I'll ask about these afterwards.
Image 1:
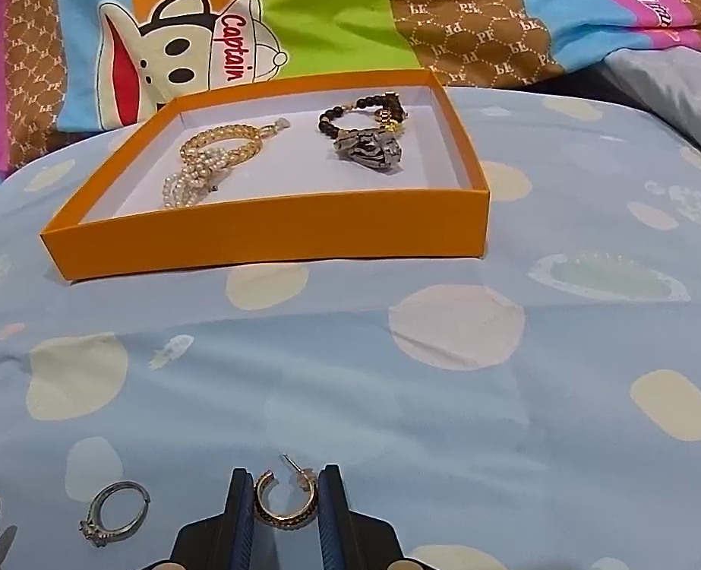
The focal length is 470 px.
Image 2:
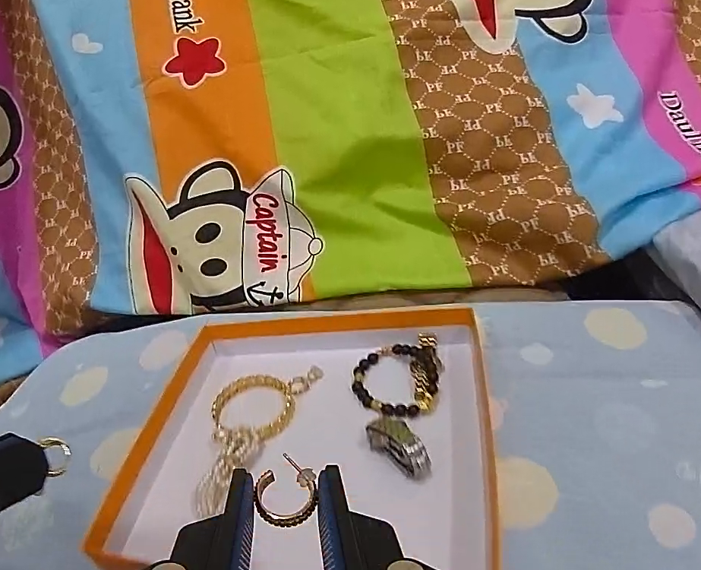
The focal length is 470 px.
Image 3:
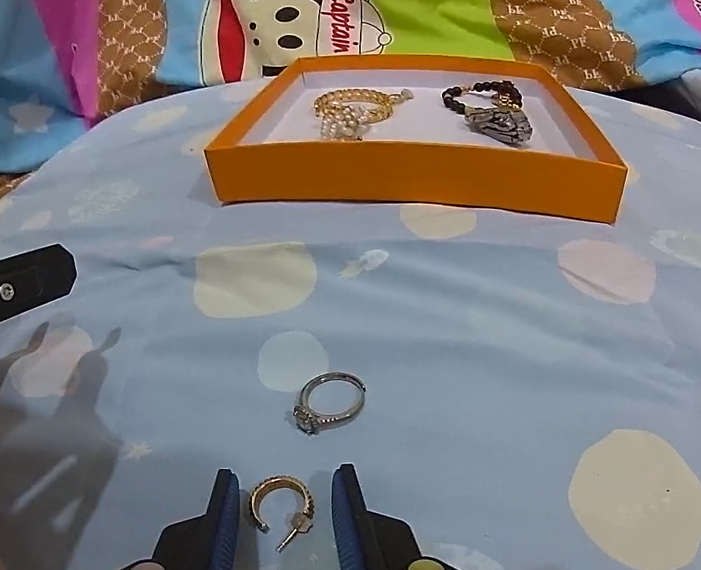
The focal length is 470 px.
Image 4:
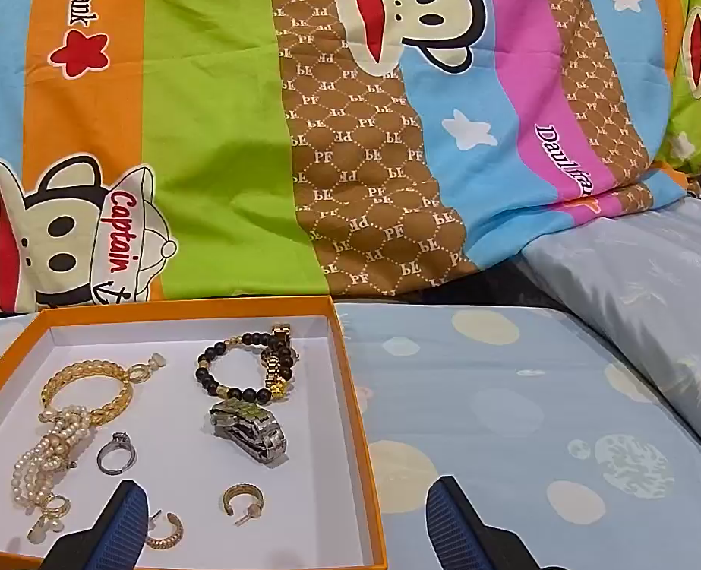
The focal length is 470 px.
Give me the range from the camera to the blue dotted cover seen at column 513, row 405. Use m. Approx. 0.258 m
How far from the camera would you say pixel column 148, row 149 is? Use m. Approx. 0.432 m
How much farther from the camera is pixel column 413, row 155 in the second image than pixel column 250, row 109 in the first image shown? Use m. 0.102 m
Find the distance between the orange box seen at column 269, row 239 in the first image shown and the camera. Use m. Approx. 0.198 m
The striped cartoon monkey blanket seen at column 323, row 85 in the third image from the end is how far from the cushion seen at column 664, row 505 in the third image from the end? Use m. Approx. 0.471 m
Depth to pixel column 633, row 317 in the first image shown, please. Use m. Approx. 0.162 m
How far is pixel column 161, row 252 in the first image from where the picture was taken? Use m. Approx. 0.205 m
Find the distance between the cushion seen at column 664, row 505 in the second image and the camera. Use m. Approx. 0.192 m
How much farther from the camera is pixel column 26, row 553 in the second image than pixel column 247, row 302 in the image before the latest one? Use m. 0.033 m
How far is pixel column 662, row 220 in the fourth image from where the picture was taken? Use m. Approx. 0.559 m
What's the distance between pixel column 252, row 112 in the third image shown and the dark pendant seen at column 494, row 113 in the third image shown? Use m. Approx. 0.154 m
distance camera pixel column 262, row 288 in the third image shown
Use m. Approx. 0.189 m
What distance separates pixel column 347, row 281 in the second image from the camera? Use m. Approx. 0.467 m
